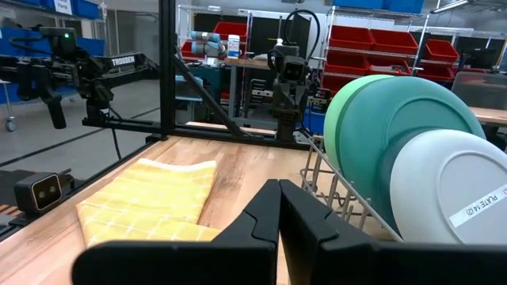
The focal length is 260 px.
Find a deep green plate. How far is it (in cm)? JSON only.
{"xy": [402, 104], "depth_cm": 37.6}
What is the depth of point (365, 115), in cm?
37.9
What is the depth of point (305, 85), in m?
0.60
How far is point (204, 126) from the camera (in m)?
0.86
